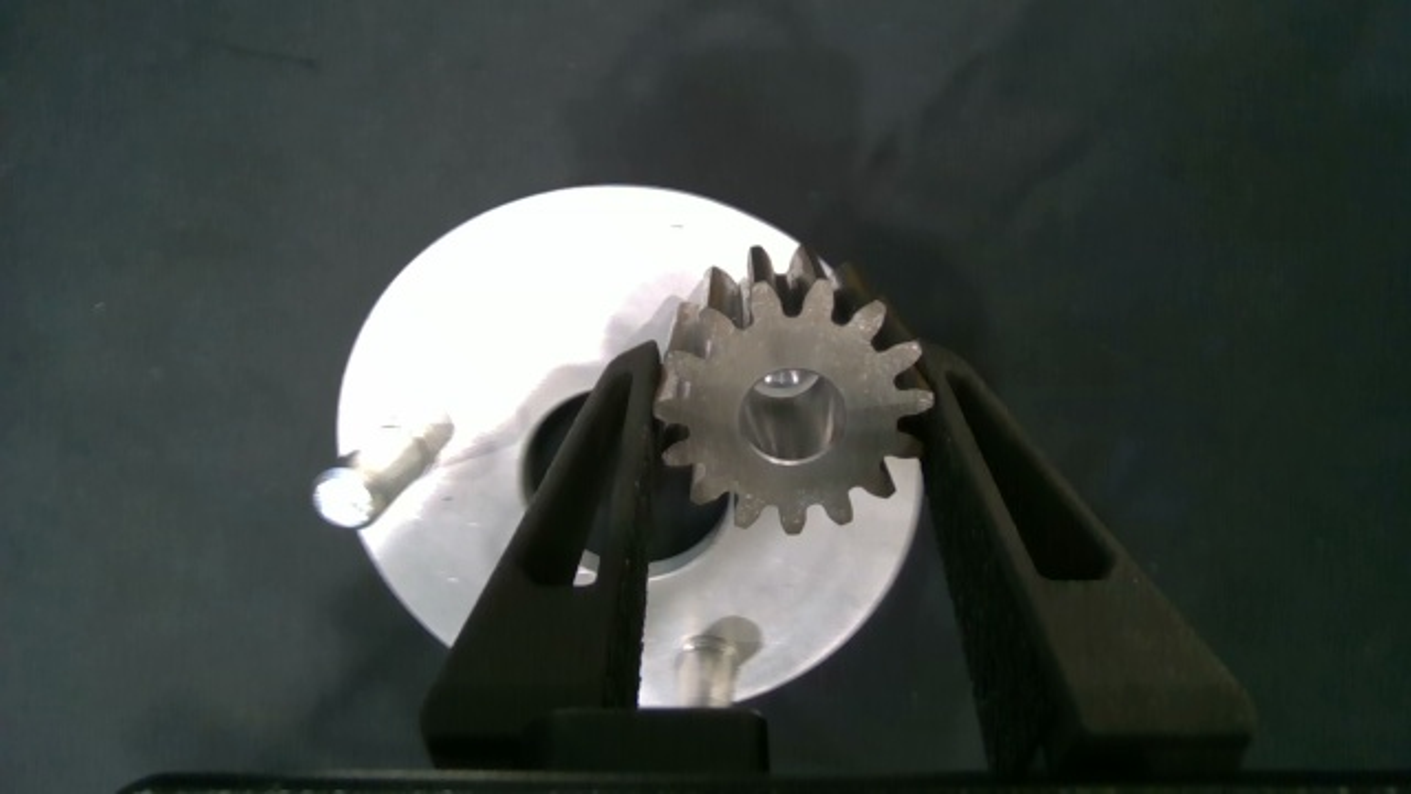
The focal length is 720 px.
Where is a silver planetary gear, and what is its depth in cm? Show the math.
Location: (761, 422)
Edges: (676, 323), (887, 472)
Span in pixels = sqrt((887 - 676)**2 + (472 - 323)**2) = 258 px
True span ~ 3.8 cm
Depth = focal length * true span / span in pixels = 720 * 3.8 / 258 = 10.6 cm
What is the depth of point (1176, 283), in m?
0.153
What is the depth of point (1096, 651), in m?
0.069
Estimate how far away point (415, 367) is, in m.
0.162
